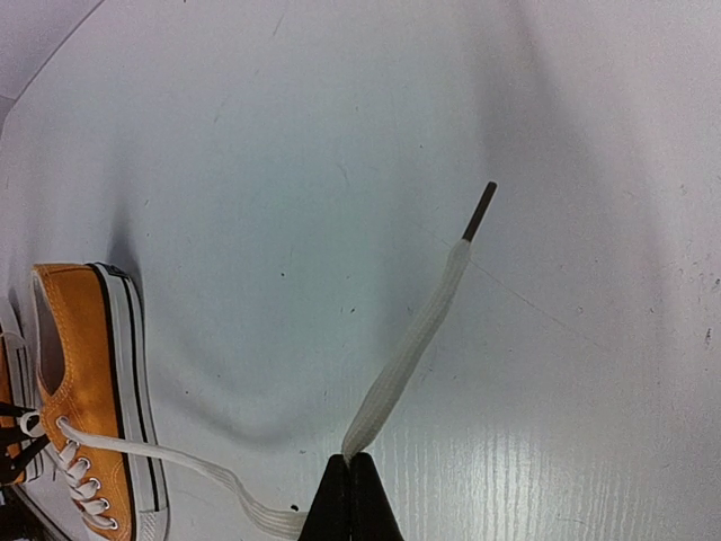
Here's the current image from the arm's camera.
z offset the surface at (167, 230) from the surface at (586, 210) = 102 millimetres
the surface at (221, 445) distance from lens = 206 millimetres
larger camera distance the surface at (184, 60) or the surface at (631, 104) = the surface at (184, 60)
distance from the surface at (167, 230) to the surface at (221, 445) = 140 millimetres
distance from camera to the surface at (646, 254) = 121 millimetres
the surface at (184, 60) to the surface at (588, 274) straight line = 294 millimetres
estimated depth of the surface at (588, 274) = 131 millimetres
